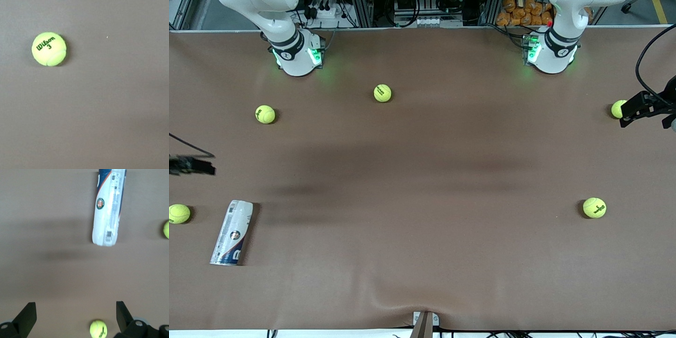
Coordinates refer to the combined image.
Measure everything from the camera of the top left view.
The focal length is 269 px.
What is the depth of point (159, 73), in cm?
58.8
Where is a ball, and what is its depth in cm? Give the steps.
Position in the image: (49, 48)
Endpoints: (31, 49), (66, 49)
Size in the image = 66 - 31 = 35 px
Actual size: about 6.9 cm
Depth = focal length * actual size / size in the image = 269 * 6.9 / 35 = 53.0 cm
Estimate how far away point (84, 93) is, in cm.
59.3
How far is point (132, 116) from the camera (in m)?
0.602
